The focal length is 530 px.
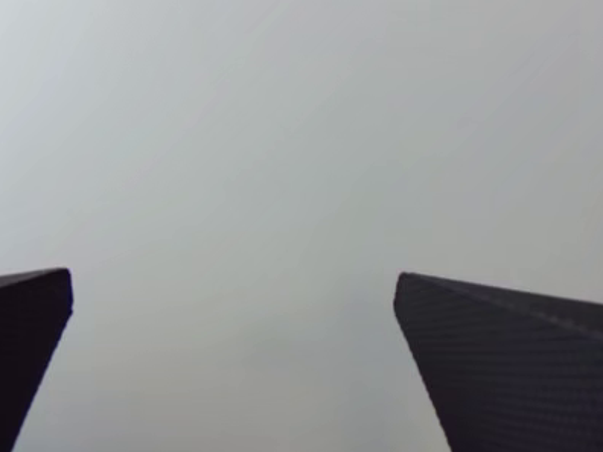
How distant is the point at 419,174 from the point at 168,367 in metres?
0.315

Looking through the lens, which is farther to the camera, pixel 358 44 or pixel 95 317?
pixel 95 317

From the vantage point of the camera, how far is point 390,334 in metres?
0.501

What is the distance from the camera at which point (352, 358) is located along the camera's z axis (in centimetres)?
51.1

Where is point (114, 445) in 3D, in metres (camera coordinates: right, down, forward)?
(-0.212, 0.270, 0.561)

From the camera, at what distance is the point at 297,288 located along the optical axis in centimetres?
48.6

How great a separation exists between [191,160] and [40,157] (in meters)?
0.149

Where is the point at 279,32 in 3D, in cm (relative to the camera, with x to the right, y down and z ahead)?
(-1.6, -15.6, 40.4)

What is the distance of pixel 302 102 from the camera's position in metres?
0.427

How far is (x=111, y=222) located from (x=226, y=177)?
0.120m

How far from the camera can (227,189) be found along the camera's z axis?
1.492ft

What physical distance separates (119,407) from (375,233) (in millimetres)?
340

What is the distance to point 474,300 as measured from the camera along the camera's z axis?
84 mm

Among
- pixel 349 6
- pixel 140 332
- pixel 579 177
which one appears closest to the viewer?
pixel 349 6

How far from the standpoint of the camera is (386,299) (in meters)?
0.489

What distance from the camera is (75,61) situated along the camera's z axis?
1.354 ft

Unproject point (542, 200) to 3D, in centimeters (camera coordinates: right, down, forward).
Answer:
(22.7, -1.8, 45.6)

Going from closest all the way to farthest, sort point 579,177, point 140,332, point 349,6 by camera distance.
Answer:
point 349,6 → point 579,177 → point 140,332

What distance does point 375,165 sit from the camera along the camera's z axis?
0.446 m

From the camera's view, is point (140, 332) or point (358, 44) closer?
point (358, 44)

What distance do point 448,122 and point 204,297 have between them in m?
0.274

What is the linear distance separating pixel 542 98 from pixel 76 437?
624 mm
